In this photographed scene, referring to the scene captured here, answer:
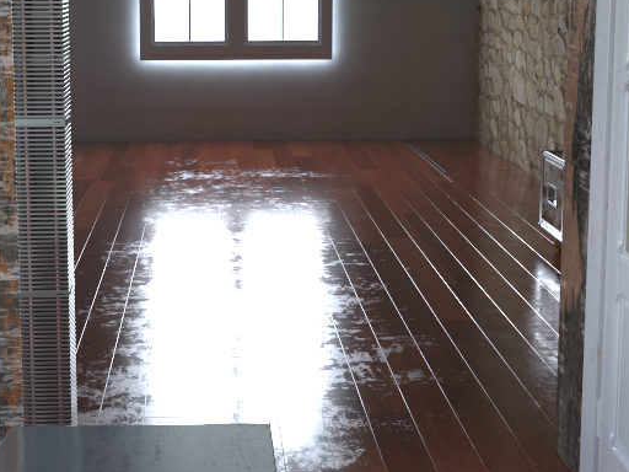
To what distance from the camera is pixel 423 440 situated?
344 cm

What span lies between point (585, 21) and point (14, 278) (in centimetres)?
164

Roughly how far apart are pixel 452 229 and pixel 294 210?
972 millimetres

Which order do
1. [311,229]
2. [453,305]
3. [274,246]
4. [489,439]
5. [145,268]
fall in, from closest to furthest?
[489,439] < [453,305] < [145,268] < [274,246] < [311,229]

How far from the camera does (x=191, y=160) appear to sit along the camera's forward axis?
26.6 feet

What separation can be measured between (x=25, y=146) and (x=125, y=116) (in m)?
6.66

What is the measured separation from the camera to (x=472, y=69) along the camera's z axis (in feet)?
29.9

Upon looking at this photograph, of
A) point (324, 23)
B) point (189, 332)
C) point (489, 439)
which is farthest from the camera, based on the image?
point (324, 23)

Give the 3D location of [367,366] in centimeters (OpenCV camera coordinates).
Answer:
(19, 47, 403)

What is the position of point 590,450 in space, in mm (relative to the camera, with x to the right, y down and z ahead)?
(719, 553, 2999)

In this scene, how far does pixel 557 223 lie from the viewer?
17.9 feet

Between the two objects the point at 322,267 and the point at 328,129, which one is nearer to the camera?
the point at 322,267

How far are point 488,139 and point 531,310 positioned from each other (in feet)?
14.1

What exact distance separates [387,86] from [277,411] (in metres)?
5.80

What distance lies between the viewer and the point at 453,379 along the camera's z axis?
394 centimetres

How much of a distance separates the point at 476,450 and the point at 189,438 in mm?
1722

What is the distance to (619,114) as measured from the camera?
270cm

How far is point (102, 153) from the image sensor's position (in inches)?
331

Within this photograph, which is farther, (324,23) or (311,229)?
(324,23)

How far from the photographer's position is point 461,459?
333 cm

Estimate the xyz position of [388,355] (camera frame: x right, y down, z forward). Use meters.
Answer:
(0.27, 0.44, 4.15)

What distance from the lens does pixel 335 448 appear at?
3.38 metres

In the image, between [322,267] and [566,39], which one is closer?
[322,267]
